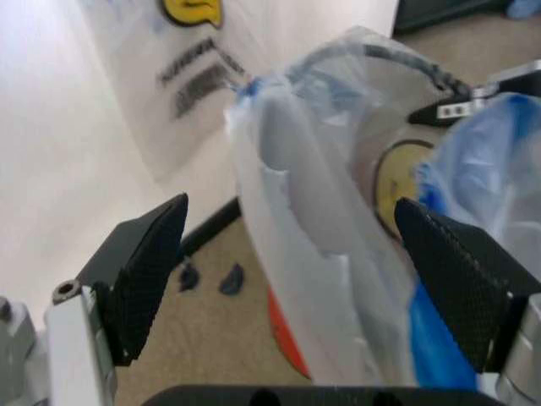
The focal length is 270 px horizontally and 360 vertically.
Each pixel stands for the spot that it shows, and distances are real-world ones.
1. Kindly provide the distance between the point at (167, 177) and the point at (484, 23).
45.0 inches
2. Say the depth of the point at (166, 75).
15.7 inches
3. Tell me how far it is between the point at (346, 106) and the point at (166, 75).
10.5 inches
